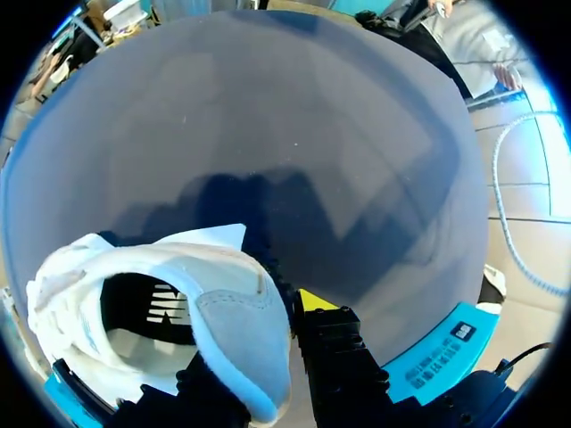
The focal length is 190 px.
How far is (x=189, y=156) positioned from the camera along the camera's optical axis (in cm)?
15.7

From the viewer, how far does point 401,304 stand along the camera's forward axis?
0.727 feet

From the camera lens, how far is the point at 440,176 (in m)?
0.237

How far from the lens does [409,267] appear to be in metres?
0.221

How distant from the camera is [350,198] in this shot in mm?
194

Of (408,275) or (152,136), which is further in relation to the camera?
(408,275)

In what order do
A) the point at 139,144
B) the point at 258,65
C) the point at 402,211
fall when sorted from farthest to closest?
the point at 402,211 > the point at 258,65 > the point at 139,144

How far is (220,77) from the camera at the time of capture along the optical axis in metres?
0.158

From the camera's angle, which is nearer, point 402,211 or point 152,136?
point 152,136

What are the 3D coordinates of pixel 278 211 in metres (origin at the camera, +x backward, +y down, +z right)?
(-0.177, -0.006, -0.005)

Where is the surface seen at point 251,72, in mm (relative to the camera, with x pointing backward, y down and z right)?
(-166, -166, -37)

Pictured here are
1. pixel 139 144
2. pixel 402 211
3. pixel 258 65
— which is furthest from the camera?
pixel 402 211

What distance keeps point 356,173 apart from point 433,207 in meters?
0.164

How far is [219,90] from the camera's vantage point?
0.523 ft

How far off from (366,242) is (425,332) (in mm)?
285

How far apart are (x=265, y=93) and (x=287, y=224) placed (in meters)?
0.143

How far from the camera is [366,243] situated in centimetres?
20.0

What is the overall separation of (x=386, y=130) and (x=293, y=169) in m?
0.150

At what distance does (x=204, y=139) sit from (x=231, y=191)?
0.194ft

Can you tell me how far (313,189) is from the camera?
184 mm

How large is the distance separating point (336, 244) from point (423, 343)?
0.315 meters

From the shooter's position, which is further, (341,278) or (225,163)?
(341,278)

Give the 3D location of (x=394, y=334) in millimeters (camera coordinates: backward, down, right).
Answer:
(-224, 189, 180)
